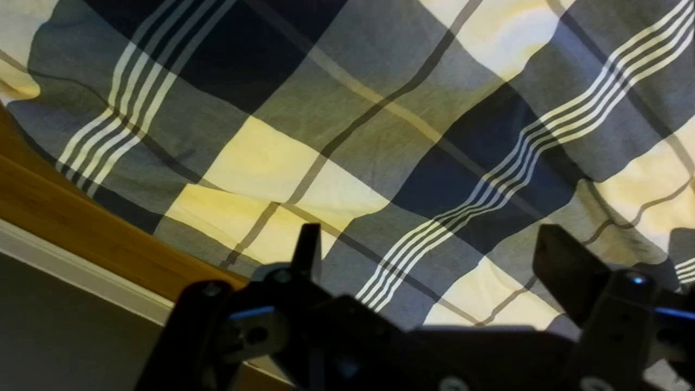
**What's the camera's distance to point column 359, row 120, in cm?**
34.9cm

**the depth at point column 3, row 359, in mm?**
1237mm

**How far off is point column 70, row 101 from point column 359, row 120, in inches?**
9.6in

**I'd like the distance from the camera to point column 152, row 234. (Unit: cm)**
40.5cm

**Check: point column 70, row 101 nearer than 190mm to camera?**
No

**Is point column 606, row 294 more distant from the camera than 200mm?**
No

